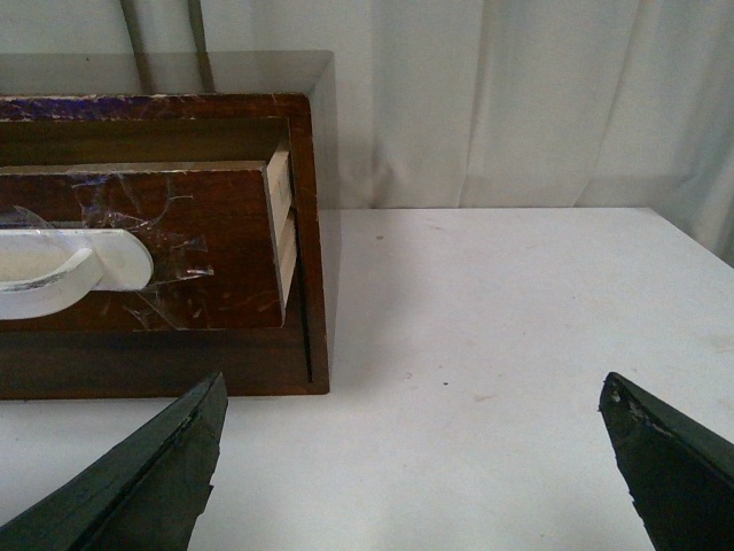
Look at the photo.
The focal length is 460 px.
Input: Quick one: fingertip distance to the handle @ (108,261)? Report lengths in m. Answer in a sentence.
Output: It's 0.154 m.
Input: Quick one: fingertip distance to the drawer @ (215,224)? Report lengths in m. Answer in a sentence.
Output: It's 0.126 m.
